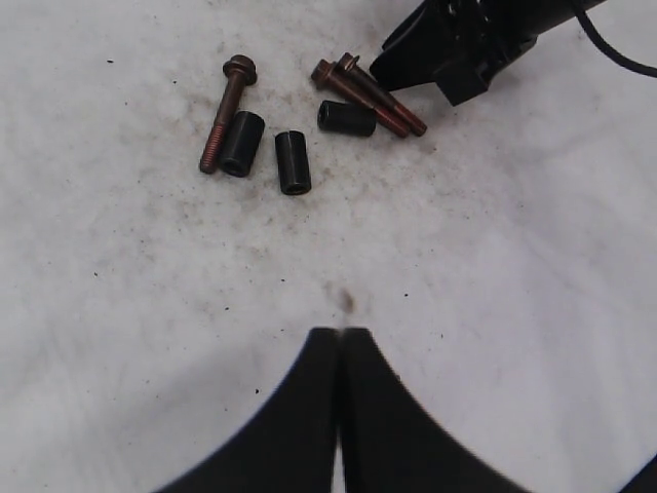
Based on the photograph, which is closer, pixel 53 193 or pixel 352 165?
pixel 53 193

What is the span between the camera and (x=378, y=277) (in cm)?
29.5

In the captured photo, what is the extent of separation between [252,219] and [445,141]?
15.4cm

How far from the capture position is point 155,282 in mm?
249

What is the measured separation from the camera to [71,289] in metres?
0.234

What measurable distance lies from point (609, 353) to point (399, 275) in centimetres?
15.7

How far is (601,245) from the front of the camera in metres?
0.372

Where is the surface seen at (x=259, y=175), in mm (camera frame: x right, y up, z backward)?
(-41, 28, -292)

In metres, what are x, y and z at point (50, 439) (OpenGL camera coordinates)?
(-0.115, -0.089, -0.211)

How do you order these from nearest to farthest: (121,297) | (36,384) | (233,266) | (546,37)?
(36,384)
(121,297)
(233,266)
(546,37)

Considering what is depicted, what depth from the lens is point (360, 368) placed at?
0.095m

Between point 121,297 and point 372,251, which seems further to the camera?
point 372,251

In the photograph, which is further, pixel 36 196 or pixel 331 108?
pixel 331 108

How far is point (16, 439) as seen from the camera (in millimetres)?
207

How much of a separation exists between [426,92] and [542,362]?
196mm

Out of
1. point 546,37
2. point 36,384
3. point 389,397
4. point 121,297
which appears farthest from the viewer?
point 546,37

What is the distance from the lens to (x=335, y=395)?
0.096 m

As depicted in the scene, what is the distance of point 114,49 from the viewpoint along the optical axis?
28.6cm

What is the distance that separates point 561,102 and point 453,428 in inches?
10.98

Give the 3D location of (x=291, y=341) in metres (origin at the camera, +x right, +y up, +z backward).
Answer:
(-0.020, -0.061, -0.263)

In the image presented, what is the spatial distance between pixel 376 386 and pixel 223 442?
0.565 ft

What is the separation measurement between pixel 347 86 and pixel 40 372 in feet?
0.755

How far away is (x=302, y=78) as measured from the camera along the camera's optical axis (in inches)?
12.92
